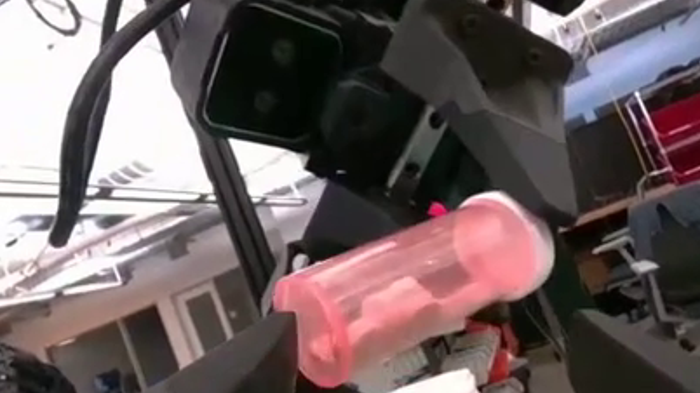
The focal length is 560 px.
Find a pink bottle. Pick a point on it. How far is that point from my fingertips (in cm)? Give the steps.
Where the fingertips would meet: pixel (433, 331), depth ~ 10.9 cm
Pink bottle: pixel (394, 294), depth ~ 10.5 cm
Forward = object depth - fingertip depth = 10.5 - 10.9 = -0.4 cm
Right of the fingertips ~ -0.8 cm
Down from the fingertips ~ -0.7 cm
Total distance = sqrt(forward**2 + right**2 + down**2) = sqrt((-0.4)**2 + (-0.8)**2 + (-0.7)**2) = 1.1 cm
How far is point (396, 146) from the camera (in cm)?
19.9
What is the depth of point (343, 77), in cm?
19.6
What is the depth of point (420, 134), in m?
0.193
